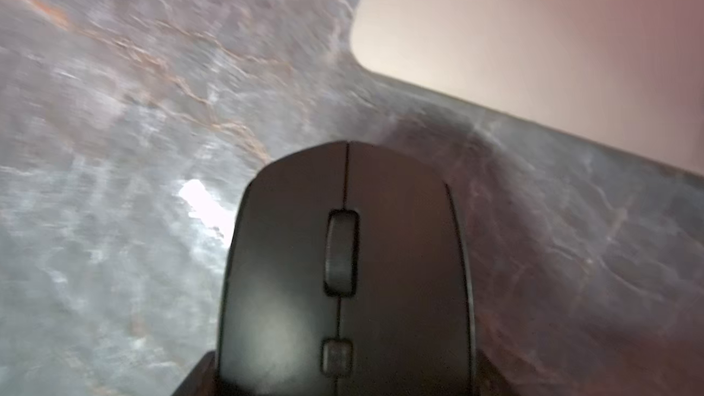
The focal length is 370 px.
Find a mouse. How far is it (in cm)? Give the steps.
Location: (347, 348)
Opposite edges: (219, 318), (473, 318)
Size in the image = 473 − 219 = 254 px
Real size ≈ 5.5 cm
Depth = focal length × real size / size in the image = 370 × 5.5 / 254 = 8.0 cm
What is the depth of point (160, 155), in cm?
13.8
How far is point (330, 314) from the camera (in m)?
0.077
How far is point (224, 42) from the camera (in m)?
0.133
